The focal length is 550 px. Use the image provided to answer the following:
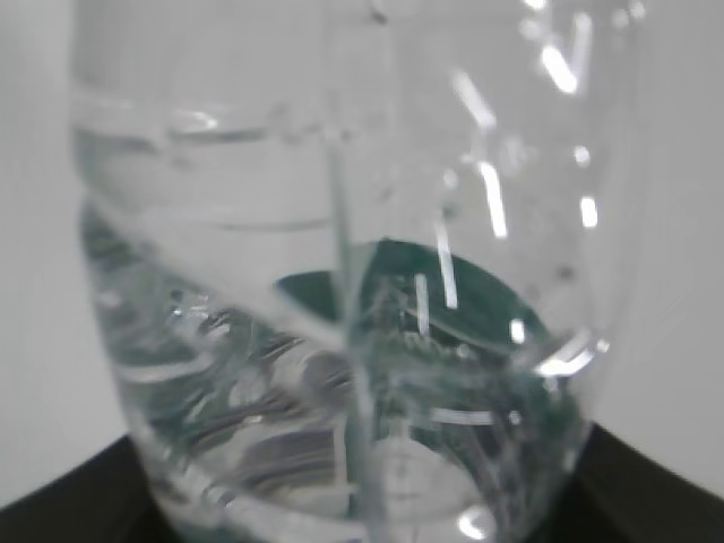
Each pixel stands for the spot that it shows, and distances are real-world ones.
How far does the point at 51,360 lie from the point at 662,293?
312mm

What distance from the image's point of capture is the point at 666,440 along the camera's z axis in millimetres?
283

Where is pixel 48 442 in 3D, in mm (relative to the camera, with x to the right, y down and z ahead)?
(-156, 95, 276)

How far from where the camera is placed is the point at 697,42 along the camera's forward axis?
295 mm

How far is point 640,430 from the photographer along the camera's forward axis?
28.3 cm

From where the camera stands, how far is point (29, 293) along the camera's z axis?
0.892ft

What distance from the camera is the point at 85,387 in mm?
286

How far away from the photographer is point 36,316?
275mm

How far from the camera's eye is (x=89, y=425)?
11.14 inches

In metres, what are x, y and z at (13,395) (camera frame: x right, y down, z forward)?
(-0.162, 0.067, 0.258)

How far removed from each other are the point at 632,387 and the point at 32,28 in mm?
356

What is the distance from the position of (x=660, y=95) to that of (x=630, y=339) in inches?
5.14

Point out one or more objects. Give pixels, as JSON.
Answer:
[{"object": "water", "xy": [227, 375]}]

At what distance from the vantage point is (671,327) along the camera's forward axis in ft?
0.94

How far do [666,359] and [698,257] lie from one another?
2.19 inches
